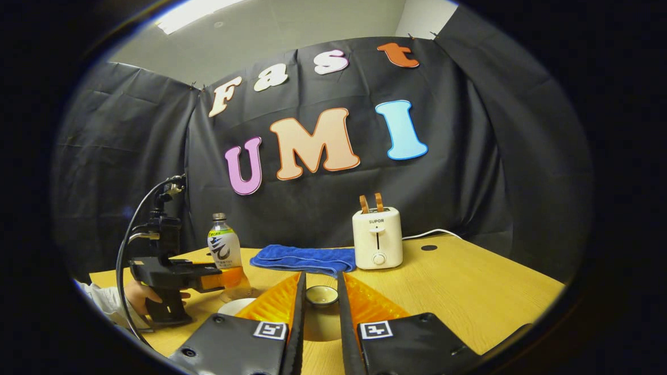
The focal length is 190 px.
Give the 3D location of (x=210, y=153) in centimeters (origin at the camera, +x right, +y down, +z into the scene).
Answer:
(-77.2, -25.6, 94.9)

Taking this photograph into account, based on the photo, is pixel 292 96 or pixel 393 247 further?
pixel 292 96

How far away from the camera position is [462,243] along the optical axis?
46.1 centimetres

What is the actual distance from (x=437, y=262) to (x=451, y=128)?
57.2 cm

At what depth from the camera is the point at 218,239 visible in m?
0.275

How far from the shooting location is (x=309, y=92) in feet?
2.885

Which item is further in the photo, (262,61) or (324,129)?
(262,61)

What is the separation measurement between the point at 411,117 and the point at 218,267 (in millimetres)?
878

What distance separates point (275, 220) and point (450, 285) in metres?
0.765

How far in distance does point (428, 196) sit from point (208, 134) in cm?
135.1

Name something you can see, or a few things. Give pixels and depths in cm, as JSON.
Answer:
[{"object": "bottle", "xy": [225, 250], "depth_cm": 27.6}]

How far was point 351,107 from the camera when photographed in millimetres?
800

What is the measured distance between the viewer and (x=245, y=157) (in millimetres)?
889

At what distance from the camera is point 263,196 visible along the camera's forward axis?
84.1 cm

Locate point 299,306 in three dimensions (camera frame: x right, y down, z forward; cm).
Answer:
(-1.9, 7.8, 8.3)

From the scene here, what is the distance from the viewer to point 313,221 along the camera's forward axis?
2.589 ft

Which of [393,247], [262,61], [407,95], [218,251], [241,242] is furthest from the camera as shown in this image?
[262,61]

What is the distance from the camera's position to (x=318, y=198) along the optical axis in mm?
786
